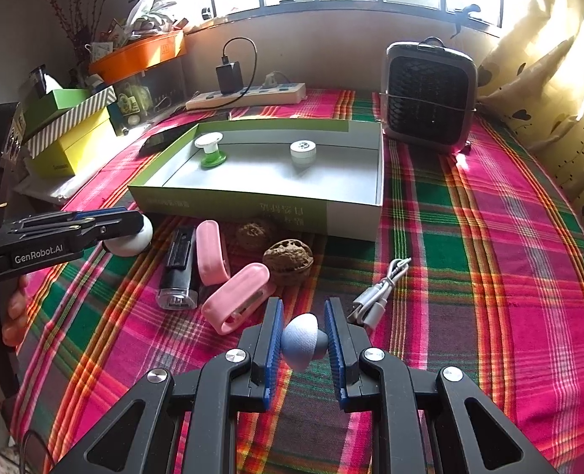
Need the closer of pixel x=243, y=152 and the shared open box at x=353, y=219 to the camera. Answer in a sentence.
The shared open box at x=353, y=219 is the nearer one.

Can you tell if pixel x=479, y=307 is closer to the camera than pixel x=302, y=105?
yep

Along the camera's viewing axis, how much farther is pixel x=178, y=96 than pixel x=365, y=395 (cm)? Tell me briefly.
Around 53.7 cm, I think.

